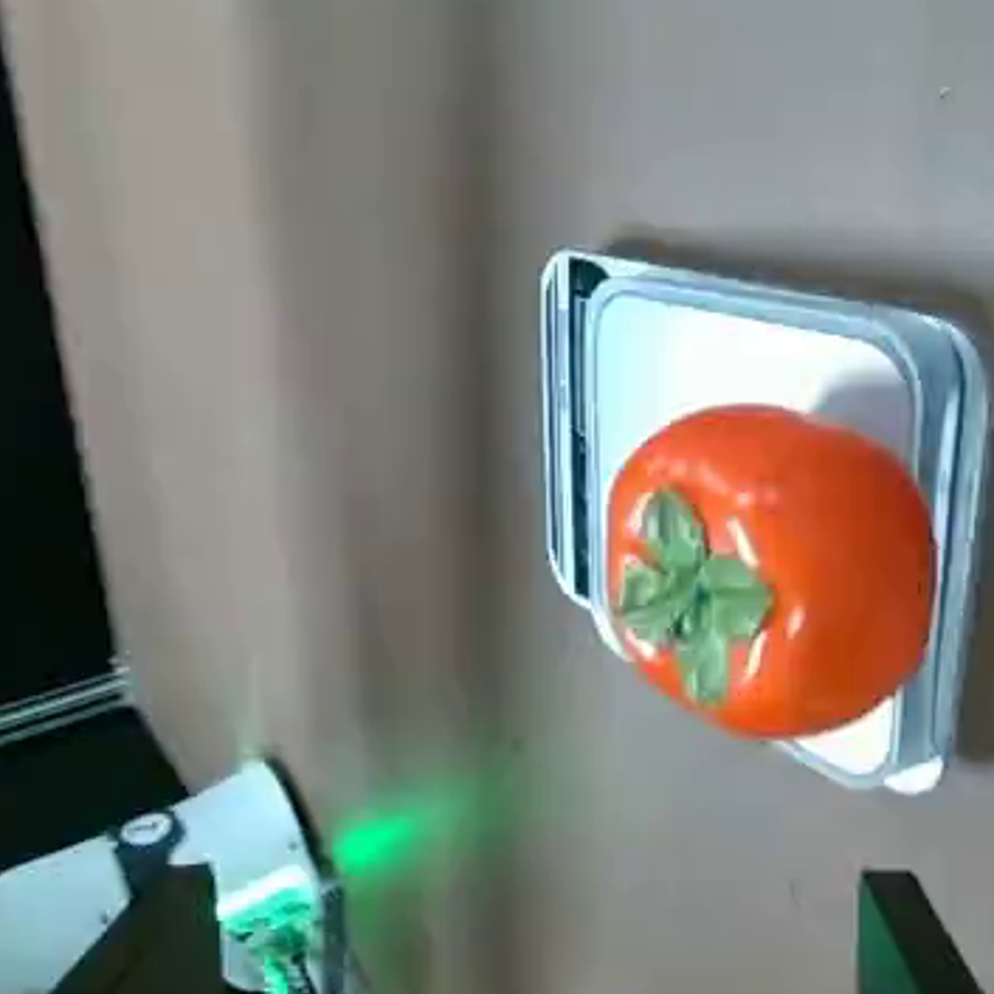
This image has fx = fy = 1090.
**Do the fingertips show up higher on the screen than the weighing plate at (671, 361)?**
nope

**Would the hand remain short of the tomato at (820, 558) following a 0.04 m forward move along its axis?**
yep

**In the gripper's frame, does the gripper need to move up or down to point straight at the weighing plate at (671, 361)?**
up

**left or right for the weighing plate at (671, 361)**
right

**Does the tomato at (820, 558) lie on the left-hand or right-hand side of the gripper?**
right

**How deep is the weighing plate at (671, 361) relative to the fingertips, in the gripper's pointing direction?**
201 mm

